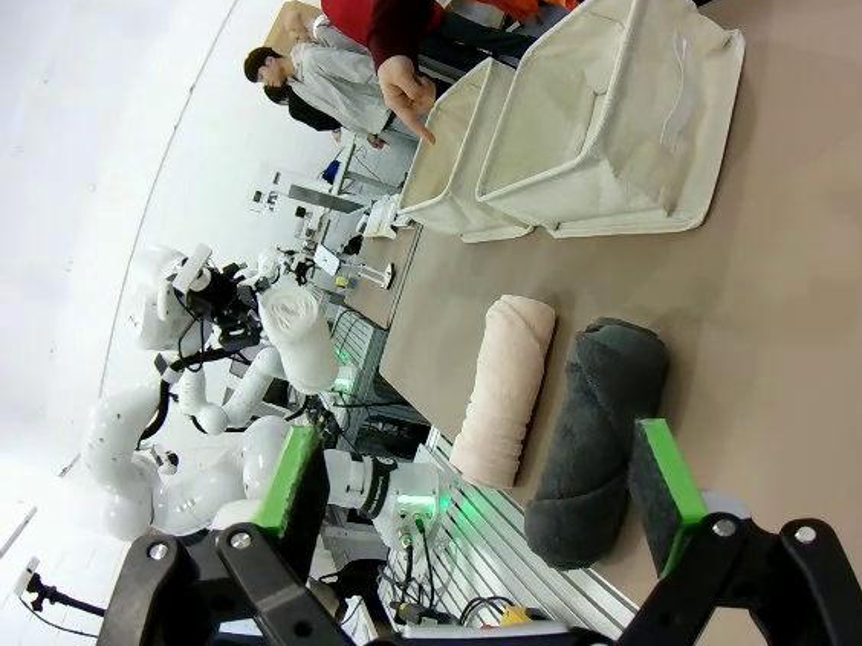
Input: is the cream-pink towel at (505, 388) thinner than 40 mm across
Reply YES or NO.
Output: NO.
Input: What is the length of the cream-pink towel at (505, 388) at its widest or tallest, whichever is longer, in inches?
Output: I'd put the cream-pink towel at (505, 388) at 8.4 in.
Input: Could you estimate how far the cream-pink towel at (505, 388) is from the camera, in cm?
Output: It's roughly 59.3 cm from the lens.
